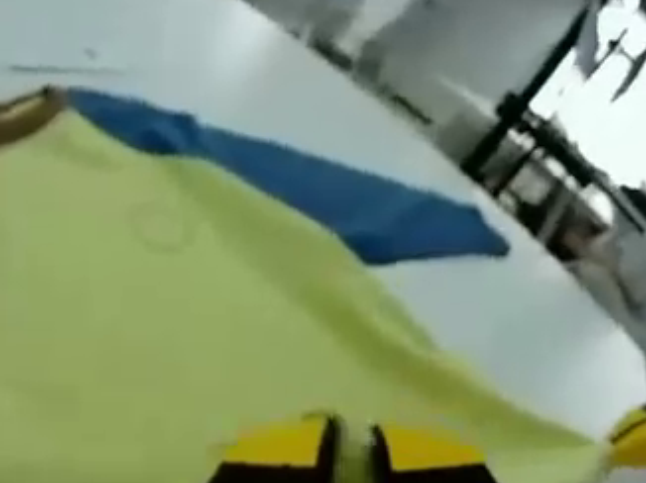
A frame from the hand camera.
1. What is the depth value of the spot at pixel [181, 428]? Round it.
approx. 13 centimeters
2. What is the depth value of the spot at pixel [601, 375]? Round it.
approx. 34 centimeters
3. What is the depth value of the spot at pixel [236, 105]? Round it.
approx. 36 centimeters
